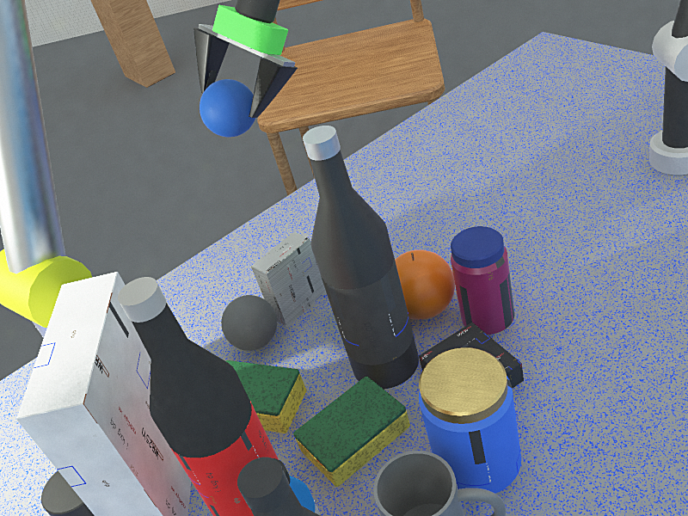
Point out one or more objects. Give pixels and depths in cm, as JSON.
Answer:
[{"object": "sponge", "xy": [352, 430], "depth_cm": 73.2}, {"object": "ball", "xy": [248, 322], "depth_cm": 85.5}]

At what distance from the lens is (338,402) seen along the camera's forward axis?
2.505ft

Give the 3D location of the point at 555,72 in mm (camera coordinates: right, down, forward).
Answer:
(356, -313, 1245)

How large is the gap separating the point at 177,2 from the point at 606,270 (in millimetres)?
3496

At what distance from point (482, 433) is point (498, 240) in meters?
0.230

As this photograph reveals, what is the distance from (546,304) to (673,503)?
26.8 cm

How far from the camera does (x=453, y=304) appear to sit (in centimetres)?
88.0

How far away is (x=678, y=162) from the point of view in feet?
3.112

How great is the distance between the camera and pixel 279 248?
0.892 m

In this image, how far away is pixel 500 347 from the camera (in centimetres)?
77.4

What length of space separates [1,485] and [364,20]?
2.776m

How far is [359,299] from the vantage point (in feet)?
2.365

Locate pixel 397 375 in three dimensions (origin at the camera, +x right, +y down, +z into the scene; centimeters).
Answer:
(5.8, 12.6, 79.5)

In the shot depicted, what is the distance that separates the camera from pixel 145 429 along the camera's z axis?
683mm

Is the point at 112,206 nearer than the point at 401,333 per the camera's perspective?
No

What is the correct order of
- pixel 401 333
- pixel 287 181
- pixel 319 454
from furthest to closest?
pixel 287 181 > pixel 401 333 > pixel 319 454

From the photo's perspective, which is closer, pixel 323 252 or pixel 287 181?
pixel 323 252

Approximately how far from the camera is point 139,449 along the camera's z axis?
25.99 inches
